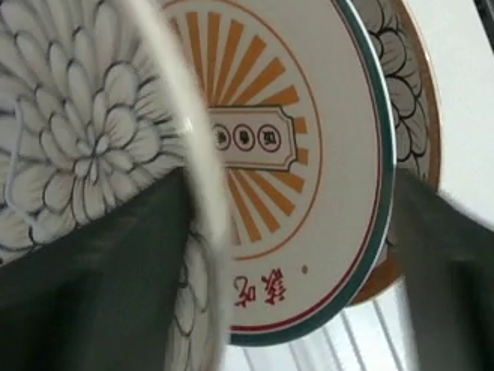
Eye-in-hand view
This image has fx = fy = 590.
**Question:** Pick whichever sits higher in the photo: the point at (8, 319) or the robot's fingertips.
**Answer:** the robot's fingertips

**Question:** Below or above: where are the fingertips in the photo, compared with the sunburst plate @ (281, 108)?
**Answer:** below

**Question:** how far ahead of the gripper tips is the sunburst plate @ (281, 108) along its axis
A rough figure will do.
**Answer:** roughly 3 inches

